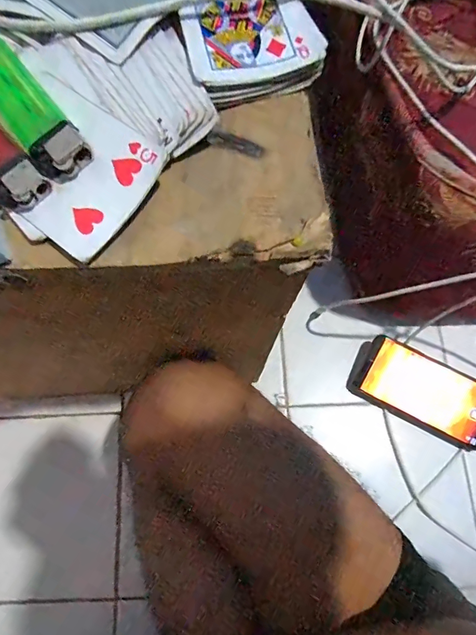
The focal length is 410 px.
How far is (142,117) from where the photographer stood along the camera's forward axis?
0.637ft

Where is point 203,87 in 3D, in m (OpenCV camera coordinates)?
(-0.017, -0.109, 0.201)

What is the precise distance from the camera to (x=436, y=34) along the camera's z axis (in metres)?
0.43

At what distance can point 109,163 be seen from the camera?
7.40 inches

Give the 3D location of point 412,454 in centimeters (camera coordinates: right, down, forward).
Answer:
(20.6, 16.4, 48.4)

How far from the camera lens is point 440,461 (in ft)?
1.58

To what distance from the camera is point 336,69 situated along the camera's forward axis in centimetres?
39.3

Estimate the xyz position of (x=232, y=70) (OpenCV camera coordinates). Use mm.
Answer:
(-3, -119, 206)

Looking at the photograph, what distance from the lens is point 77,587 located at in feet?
1.40

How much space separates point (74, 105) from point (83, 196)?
0.154ft

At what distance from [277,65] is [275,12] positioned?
0.113ft

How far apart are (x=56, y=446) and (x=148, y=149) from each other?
1.372 feet

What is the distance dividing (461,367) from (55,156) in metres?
0.51

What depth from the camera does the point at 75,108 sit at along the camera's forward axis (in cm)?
19.6

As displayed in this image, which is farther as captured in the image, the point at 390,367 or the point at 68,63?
the point at 390,367

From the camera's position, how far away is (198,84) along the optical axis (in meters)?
0.20

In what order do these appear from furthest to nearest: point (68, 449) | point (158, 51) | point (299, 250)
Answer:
point (68, 449) > point (158, 51) > point (299, 250)

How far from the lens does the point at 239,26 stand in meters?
0.22

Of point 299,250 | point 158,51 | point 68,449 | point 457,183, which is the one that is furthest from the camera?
point 68,449

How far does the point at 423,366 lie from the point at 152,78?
425mm

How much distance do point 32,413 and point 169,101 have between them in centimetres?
42.7

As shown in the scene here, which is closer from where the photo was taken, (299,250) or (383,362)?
(299,250)

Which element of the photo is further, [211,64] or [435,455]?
[435,455]
